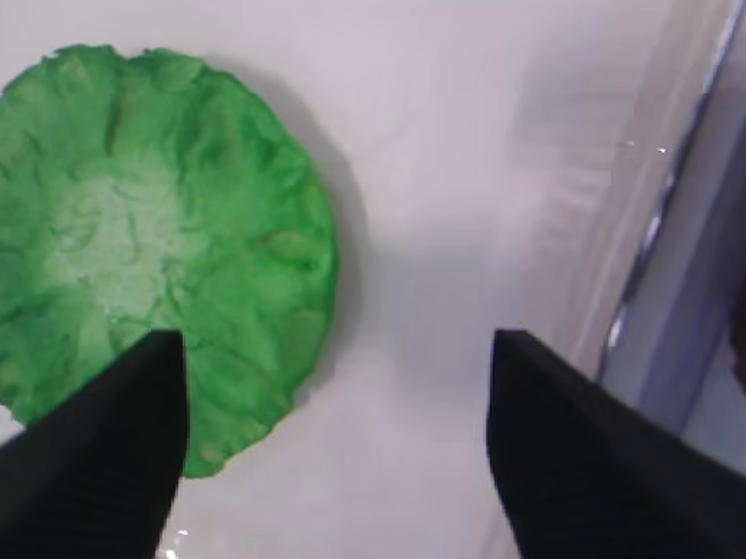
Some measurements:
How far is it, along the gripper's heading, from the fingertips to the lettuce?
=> Ignoring sideways offset, the lettuce is ahead of the fingertips along the approach axis by 0.074 m.
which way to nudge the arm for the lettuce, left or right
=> From the hand's current position, the lettuce is to the left.
